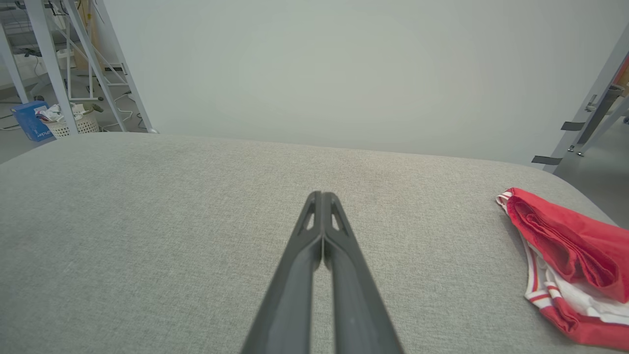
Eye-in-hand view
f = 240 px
Looking at this photo, what's the depth of the garment at column 570, row 246?
Options: 22 cm | 15 cm
22 cm

For my depth test, please say which of the point at column 84, row 219 and the point at column 392, row 106 is the farther object.
Options: the point at column 84, row 219 | the point at column 392, row 106
the point at column 392, row 106

What depth does the camera see the point at column 274, row 77 at?
Options: 13 cm | 136 cm | 62 cm | 28 cm
62 cm

Give me the depth of the point at column 414, row 251.
Options: 59 cm | 39 cm | 26 cm | 89 cm
26 cm

depth of the point at column 496, row 128
Options: 57 cm | 102 cm
57 cm

From the camera's point of view, which is nearer: the point at column 183, row 177 or the point at column 169, row 33?
Options: the point at column 183, row 177 | the point at column 169, row 33
the point at column 183, row 177

